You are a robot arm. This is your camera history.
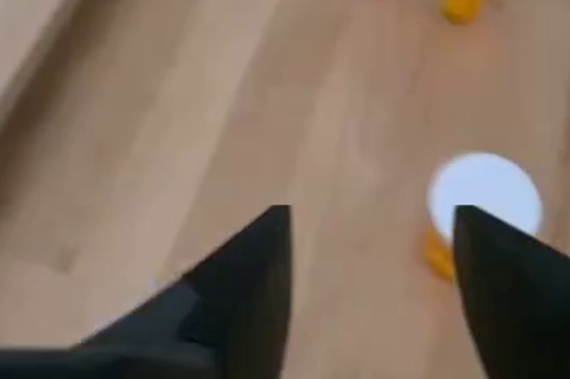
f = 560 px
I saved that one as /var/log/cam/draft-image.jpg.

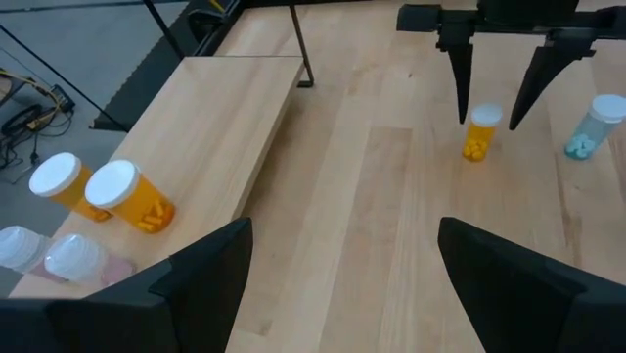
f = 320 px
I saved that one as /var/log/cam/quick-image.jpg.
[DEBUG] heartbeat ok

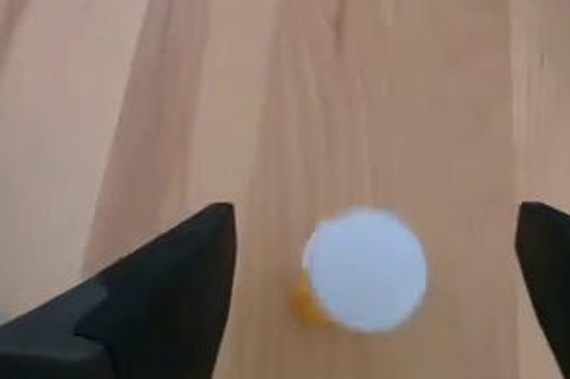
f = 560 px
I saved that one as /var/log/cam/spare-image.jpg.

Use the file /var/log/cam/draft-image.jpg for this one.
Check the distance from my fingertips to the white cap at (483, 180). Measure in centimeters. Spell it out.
Thirteen centimetres.
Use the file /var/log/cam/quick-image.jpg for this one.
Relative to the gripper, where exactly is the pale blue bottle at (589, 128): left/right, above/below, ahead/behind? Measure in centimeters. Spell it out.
Twenty-three centimetres to the right; zero centimetres up; eighteen centimetres forward.
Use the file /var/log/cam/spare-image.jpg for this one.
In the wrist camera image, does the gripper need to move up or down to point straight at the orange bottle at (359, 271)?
Down.
